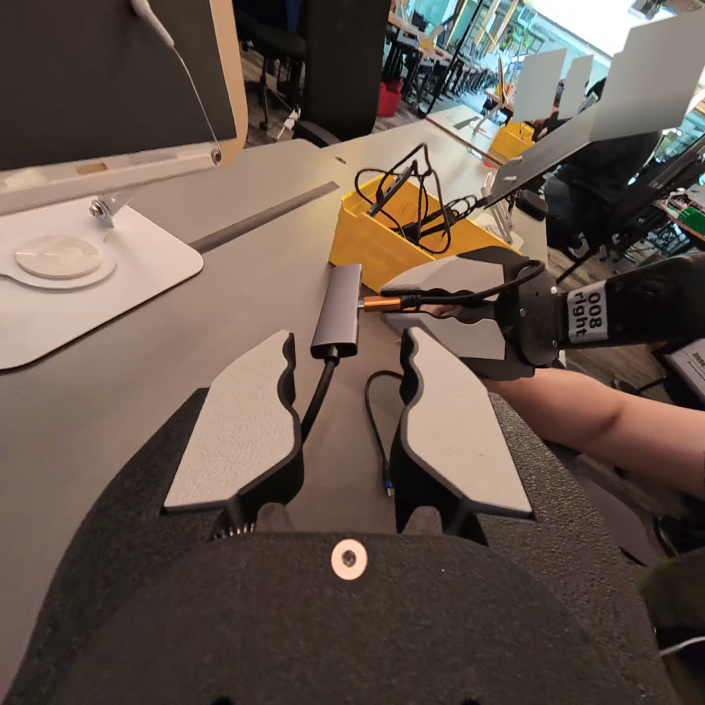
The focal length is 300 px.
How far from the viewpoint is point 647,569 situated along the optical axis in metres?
0.396

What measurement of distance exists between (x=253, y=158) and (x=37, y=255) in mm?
430

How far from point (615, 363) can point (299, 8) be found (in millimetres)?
3616

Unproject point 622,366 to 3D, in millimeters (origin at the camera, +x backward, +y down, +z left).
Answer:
(-2270, 109, -2076)

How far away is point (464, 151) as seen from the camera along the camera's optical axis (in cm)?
148.8

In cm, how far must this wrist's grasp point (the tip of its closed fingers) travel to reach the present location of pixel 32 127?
21.6

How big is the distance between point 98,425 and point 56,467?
0.035m

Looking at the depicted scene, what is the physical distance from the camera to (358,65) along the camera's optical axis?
47.58 inches

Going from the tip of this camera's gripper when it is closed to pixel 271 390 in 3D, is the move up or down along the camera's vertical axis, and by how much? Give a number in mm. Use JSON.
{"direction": "down", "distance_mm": 20}

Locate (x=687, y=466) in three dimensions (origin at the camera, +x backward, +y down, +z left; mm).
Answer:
(-331, 127, -375)

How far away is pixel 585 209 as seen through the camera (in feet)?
5.683

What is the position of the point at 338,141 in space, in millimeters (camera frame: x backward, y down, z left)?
(-1057, -755, 51)

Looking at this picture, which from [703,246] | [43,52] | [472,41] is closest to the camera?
[43,52]

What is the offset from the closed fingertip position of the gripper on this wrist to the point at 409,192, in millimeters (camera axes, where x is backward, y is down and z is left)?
(-393, -281, -105)

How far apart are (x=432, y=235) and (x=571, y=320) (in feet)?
1.287

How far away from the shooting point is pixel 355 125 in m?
1.356

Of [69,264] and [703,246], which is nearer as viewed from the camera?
[69,264]

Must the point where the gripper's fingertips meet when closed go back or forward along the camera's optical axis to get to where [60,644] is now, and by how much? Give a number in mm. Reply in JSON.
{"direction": "back", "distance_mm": 101}

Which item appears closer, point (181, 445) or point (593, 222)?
point (181, 445)

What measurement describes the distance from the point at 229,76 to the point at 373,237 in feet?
0.712

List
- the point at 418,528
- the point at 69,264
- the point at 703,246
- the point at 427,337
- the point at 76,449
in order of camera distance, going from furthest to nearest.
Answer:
the point at 703,246 > the point at 69,264 > the point at 76,449 > the point at 427,337 > the point at 418,528

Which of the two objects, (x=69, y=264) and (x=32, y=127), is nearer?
(x=32, y=127)

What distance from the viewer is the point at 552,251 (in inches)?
130.54

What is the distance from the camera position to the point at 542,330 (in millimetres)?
213

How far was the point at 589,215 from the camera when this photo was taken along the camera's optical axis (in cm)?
173.7

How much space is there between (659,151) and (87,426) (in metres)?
5.651

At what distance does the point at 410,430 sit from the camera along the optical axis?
0.256ft
